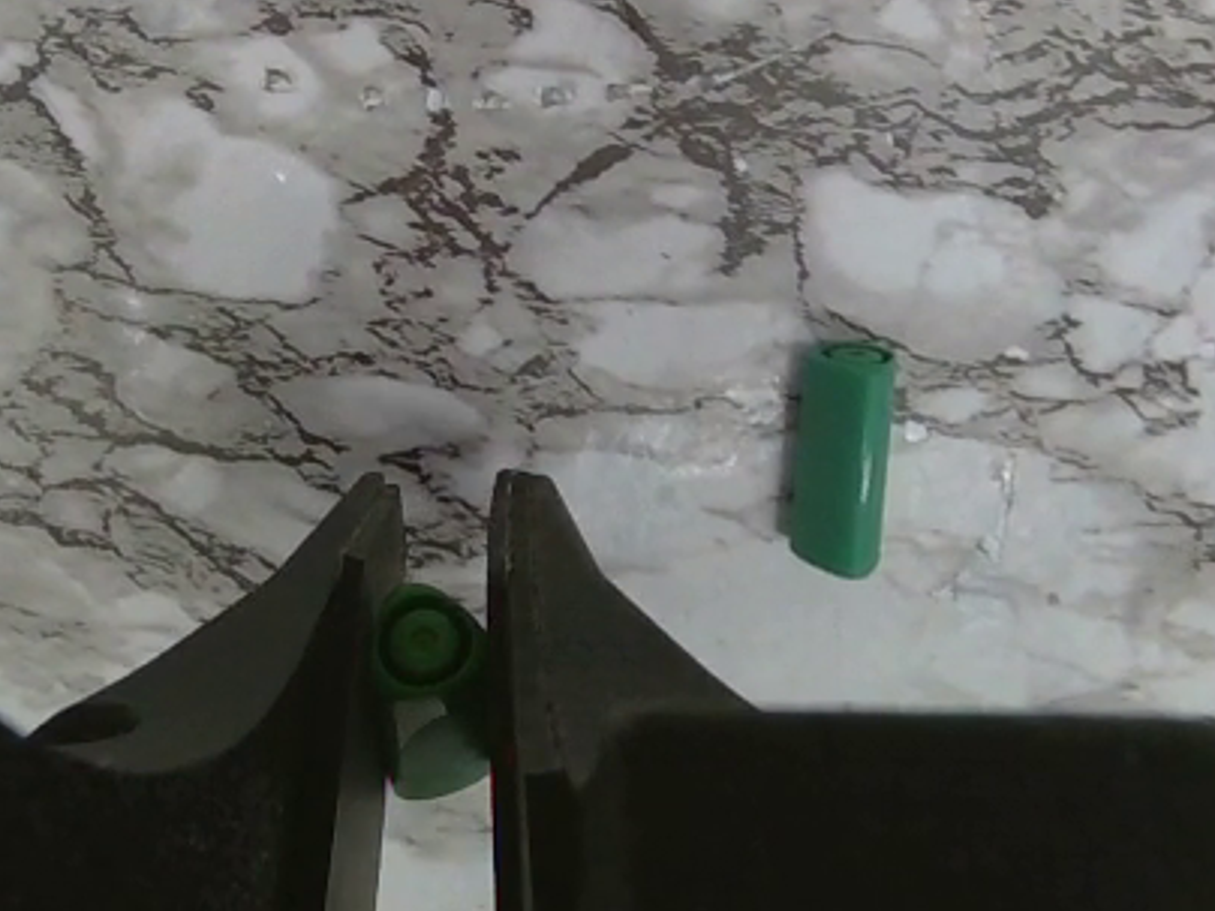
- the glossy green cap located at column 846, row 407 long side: 3.1 cm
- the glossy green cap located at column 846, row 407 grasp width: 1.2 cm
